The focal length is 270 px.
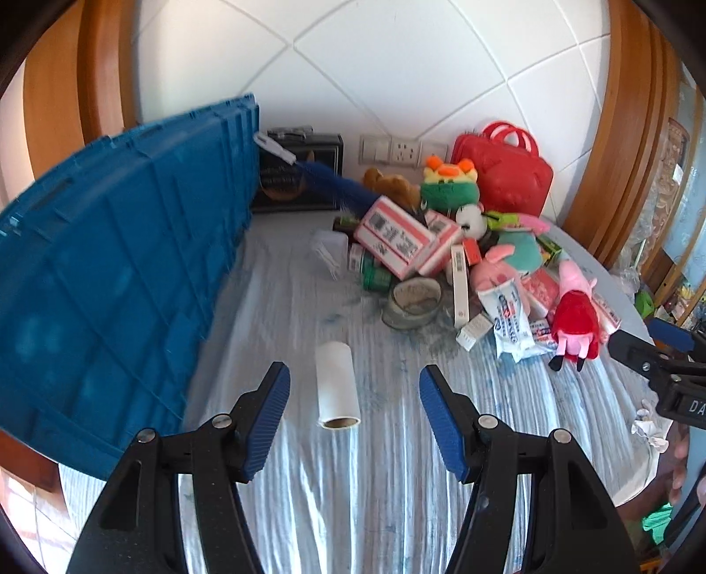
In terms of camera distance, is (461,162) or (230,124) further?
(461,162)

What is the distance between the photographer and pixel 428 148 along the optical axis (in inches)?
25.86

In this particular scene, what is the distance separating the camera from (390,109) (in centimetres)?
57.6

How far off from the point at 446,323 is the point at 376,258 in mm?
157

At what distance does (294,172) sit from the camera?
562 millimetres

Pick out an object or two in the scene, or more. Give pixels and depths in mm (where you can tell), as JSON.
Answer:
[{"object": "white paper roll", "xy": [338, 384], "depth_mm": 305}, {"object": "big blue crate", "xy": [115, 274]}, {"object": "dark box", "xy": [296, 177]}, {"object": "red case", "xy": [508, 172], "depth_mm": 555}]

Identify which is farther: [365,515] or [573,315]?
[573,315]

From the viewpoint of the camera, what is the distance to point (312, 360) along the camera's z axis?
1.183 feet

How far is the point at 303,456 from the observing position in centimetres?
26.8

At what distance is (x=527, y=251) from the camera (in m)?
0.408

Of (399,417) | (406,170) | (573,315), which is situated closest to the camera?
(399,417)

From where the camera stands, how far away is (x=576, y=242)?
0.714 meters

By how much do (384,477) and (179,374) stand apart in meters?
0.242

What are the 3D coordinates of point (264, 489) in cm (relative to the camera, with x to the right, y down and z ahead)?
(-9.6, 20.9, 23.4)

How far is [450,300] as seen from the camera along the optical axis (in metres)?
0.429

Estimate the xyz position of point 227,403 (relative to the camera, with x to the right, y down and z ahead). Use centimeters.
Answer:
(-15.7, 13.3, 30.1)

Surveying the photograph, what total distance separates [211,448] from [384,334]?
0.351 m

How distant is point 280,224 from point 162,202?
1.434ft
